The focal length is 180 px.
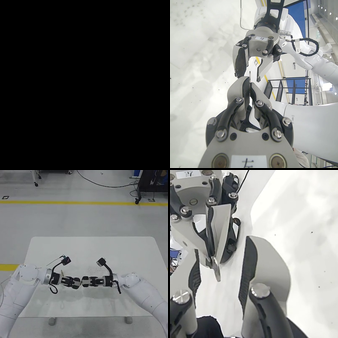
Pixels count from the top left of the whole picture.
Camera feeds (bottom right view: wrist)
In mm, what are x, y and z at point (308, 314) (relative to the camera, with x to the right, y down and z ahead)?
(67, 73, 242)

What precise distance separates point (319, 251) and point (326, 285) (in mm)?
51

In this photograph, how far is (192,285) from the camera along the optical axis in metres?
0.102

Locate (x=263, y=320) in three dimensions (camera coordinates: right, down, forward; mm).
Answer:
(5, 27, 78)

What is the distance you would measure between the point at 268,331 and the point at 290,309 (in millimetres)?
208

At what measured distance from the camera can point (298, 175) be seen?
381 millimetres

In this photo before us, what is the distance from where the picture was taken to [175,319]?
0.071 metres

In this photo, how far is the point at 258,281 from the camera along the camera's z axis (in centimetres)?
9.5

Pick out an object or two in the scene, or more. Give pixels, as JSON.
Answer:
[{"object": "key", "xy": [215, 270]}]

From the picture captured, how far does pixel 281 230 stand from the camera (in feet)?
1.198

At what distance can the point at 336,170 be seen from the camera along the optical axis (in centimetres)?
29.3

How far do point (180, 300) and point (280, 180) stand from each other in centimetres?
42.7

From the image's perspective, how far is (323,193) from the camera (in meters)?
0.300

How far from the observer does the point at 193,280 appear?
10.3cm

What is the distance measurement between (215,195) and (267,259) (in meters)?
0.091
